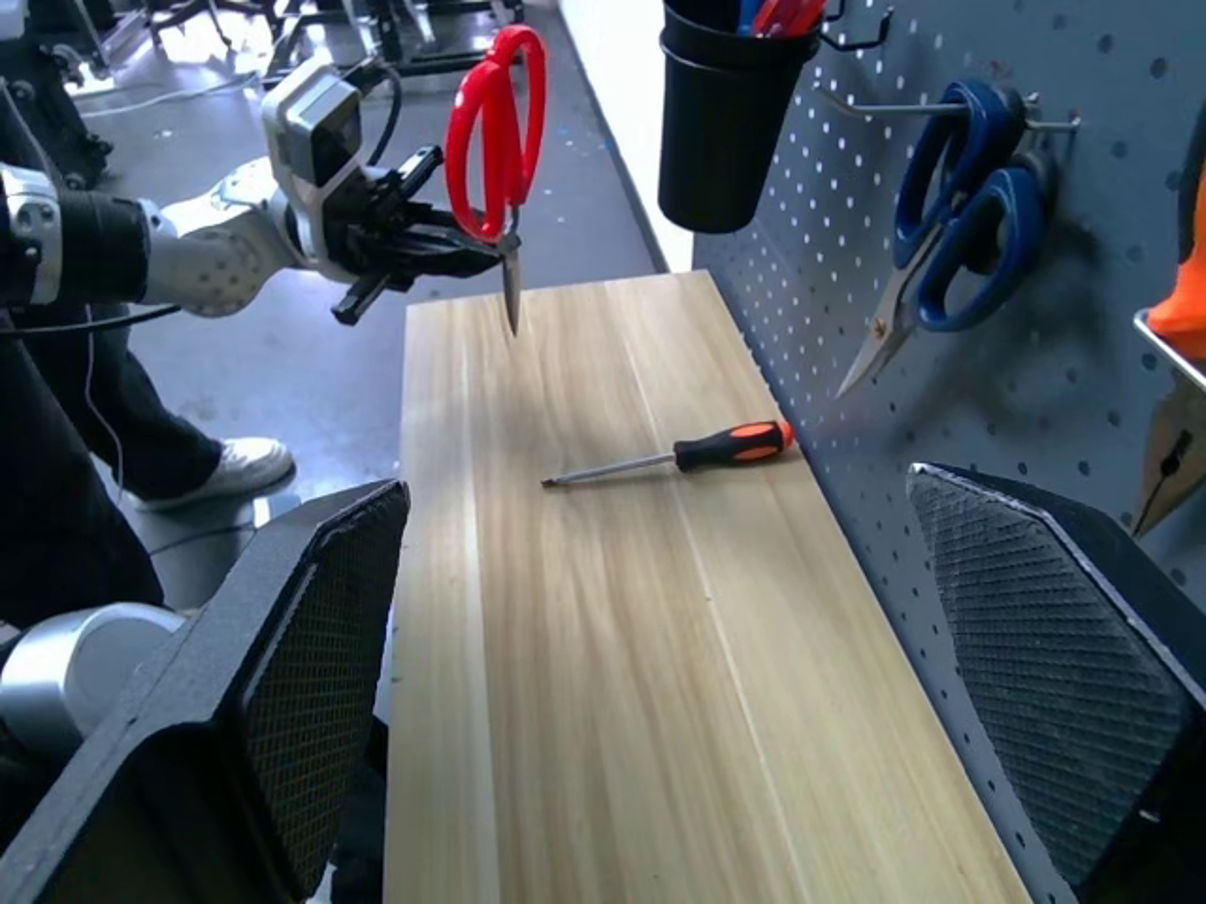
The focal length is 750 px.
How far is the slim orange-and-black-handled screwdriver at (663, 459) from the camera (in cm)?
52.6
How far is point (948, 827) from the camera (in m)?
0.344
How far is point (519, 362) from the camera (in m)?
0.612
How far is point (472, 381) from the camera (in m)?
0.598
